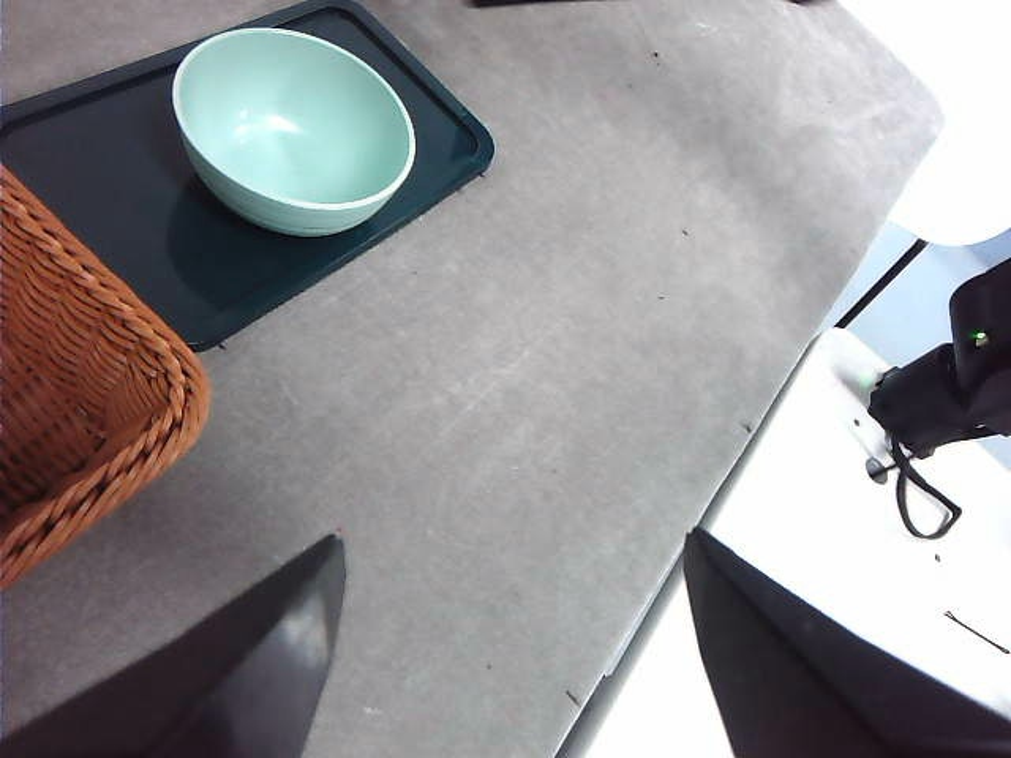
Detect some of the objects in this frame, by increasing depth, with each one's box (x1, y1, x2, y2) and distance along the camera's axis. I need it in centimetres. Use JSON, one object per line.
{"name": "brown wicker basket", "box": [0, 166, 210, 587], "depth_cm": 31.1}
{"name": "black tray", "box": [0, 0, 494, 349], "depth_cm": 38.3}
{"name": "mint green bowl", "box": [172, 28, 415, 237], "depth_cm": 43.3}

